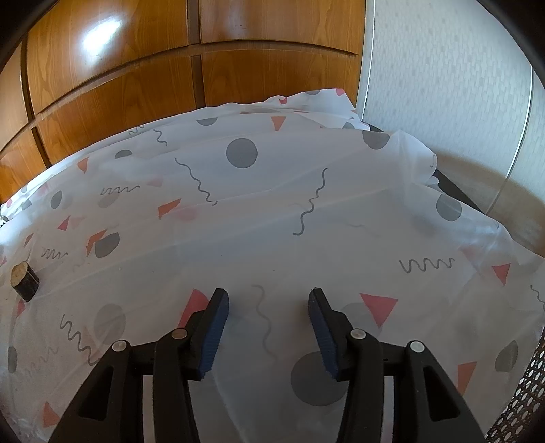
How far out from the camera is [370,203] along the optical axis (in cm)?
18.3

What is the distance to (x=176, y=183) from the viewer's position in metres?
0.211

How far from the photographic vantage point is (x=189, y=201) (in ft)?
0.627

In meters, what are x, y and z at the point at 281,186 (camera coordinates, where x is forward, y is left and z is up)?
(0.197, -0.013, 0.049)

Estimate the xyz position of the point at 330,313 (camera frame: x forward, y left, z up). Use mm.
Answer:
(90, -29, -35)

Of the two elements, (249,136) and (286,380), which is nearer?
(286,380)

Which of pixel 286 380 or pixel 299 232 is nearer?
pixel 286 380

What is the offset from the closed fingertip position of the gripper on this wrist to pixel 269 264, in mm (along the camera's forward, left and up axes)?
(13, 0, 18)

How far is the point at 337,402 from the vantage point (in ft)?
0.263

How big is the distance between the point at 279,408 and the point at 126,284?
0.431 feet

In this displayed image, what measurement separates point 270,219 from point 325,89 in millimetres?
283

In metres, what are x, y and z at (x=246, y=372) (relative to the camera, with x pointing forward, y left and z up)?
(0.094, 0.011, -0.072)

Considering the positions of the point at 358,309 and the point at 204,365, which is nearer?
the point at 204,365

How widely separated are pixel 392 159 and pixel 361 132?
0.142 ft

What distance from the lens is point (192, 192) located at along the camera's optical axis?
0.201m

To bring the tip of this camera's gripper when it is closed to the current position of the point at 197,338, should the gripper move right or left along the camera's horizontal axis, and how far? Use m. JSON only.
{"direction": "left", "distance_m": 0.029}

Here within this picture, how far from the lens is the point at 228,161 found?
199 mm

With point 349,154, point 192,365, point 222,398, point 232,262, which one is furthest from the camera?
point 349,154

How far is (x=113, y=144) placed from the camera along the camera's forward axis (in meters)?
0.234

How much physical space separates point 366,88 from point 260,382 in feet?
1.963

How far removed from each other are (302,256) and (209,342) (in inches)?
3.58

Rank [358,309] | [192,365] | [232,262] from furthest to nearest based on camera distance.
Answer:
[232,262], [358,309], [192,365]

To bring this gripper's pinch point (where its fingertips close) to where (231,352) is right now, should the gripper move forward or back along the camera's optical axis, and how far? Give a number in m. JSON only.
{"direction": "back", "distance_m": 0.027}

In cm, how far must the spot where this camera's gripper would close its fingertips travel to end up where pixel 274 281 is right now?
1.0

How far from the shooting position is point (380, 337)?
104mm

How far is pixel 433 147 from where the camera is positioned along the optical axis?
0.963 feet

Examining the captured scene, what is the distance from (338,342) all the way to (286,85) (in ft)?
1.534
